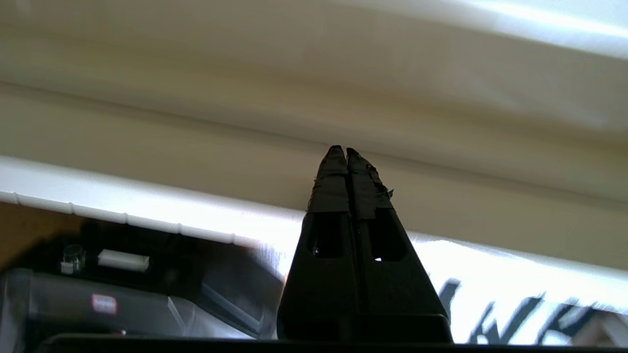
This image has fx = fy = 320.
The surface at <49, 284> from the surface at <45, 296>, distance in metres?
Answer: ~0.024 m.
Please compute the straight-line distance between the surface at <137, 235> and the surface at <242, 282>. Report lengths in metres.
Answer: ~0.182 m.
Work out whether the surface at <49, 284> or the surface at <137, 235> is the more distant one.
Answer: The surface at <137, 235>.
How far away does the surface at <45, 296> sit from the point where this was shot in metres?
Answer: ~0.419 m.
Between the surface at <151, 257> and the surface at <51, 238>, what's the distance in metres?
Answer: ~0.155 m.
